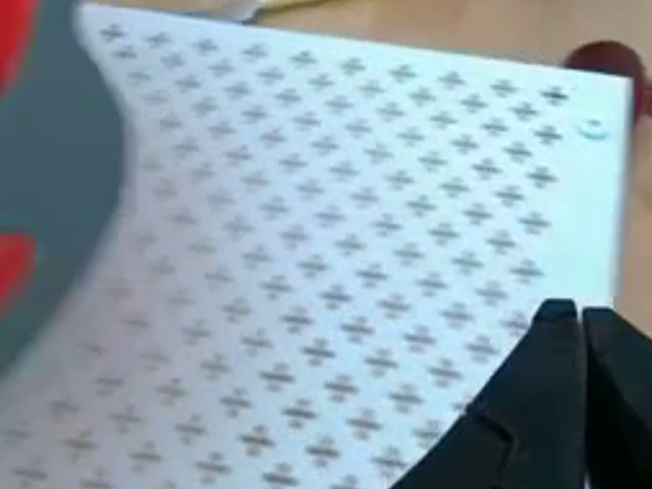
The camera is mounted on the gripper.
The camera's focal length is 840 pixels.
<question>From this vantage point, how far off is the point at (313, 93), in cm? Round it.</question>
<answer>26 centimetres</answer>
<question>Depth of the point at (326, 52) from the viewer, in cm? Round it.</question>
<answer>27 centimetres</answer>
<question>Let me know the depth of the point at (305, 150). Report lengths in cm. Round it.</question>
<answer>25 centimetres</answer>
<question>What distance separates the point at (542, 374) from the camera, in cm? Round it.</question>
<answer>8 centimetres</answer>
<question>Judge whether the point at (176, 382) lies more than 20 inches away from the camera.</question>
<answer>No</answer>
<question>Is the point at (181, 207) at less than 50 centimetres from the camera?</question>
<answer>Yes</answer>
